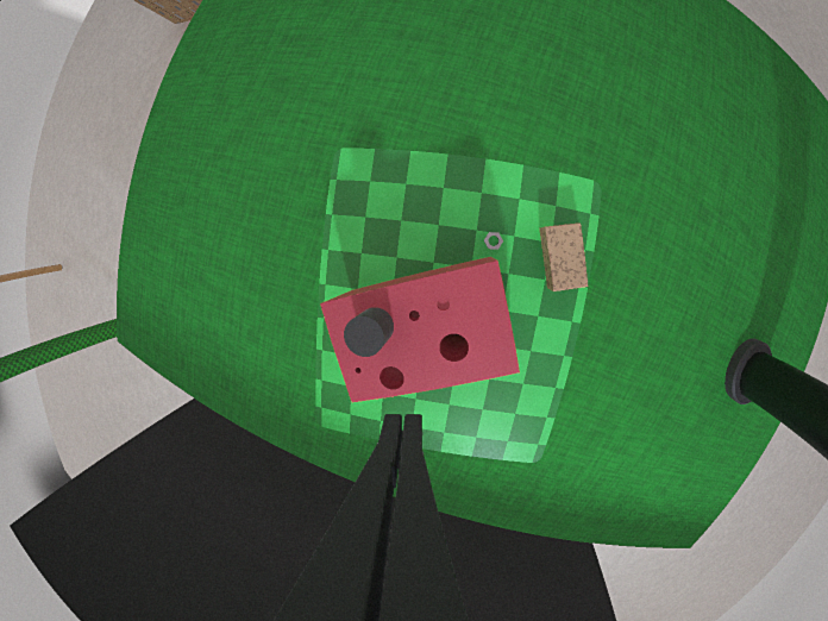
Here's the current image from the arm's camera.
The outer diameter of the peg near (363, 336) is 30 millimetres.
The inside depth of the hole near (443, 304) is 3 millimetres.
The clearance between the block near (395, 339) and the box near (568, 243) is 49 millimetres.
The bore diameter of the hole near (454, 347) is 23 millimetres.
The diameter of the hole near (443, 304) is 10 millimetres.
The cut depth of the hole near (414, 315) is 9 millimetres.
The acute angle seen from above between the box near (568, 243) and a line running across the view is 80 deg.
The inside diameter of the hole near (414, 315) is 9 millimetres.
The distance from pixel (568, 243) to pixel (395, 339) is 177 millimetres.
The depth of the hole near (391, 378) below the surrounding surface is 18 millimetres.
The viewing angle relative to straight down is 15 deg.
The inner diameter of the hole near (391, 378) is 21 millimetres.
